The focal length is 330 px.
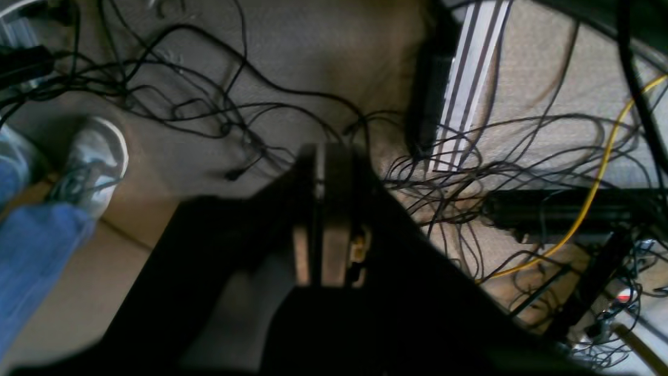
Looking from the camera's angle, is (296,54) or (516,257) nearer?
(296,54)

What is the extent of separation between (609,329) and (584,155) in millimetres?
595

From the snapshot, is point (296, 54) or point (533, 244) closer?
point (296, 54)

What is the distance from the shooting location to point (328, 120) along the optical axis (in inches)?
26.01

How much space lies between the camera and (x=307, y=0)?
0.533 m

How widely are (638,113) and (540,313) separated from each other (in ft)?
2.173

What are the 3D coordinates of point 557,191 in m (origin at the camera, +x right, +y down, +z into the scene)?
(0.512, 0.009, 0.763)

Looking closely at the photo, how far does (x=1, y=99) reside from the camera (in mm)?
635

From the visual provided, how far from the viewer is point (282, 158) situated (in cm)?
72.2

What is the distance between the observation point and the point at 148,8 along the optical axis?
1.814ft

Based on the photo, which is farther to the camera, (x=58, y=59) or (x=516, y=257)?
(x=516, y=257)

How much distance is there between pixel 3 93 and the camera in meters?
0.637

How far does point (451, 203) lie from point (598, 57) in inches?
14.95

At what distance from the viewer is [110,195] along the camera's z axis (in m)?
0.786

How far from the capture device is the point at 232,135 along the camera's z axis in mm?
695

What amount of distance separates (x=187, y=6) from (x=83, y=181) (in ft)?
1.476

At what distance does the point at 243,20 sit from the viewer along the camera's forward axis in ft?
1.827

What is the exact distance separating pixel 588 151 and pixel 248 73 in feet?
2.306

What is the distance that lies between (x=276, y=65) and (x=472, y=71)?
0.343 meters

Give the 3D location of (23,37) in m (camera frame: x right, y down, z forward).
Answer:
(-0.564, -0.274, 0.576)

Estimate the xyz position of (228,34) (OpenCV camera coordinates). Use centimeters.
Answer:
(-18.5, -26.9, 57.2)
